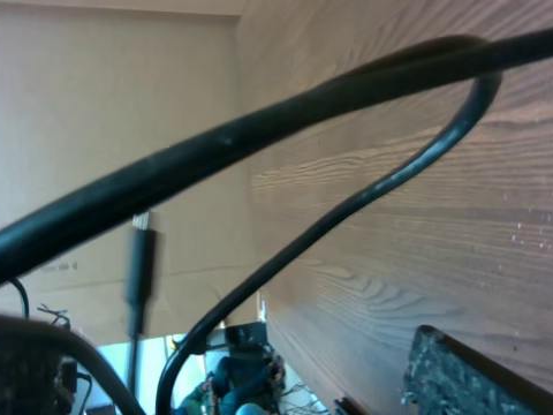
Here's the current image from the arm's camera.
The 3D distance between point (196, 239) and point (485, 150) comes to 0.711 m.
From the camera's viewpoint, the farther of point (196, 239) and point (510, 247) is point (196, 239).
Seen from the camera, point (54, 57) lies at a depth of 0.793 m.
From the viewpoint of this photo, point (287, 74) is 0.655 m away.
